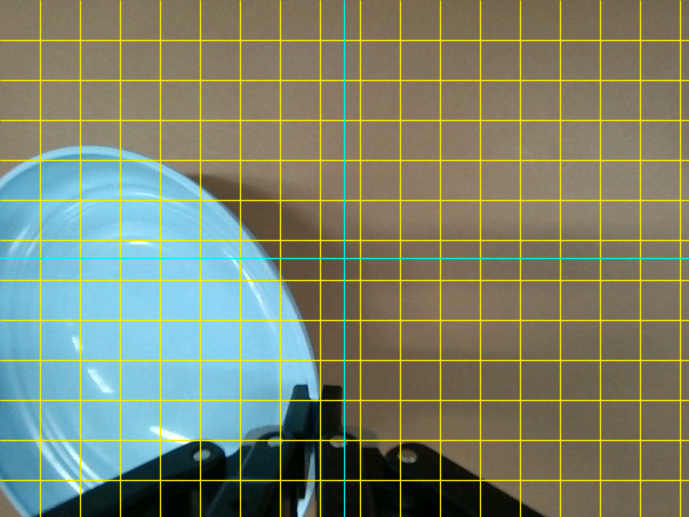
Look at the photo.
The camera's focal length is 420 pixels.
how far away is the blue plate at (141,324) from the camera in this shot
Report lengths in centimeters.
18.4
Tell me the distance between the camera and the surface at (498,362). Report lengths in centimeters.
23.2
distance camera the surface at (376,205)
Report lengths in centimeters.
22.0
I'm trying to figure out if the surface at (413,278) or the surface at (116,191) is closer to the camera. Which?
surface at (116,191)
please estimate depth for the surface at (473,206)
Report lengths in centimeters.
22.0
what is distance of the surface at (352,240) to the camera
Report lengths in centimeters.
22.2
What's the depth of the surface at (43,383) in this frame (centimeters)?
19.0
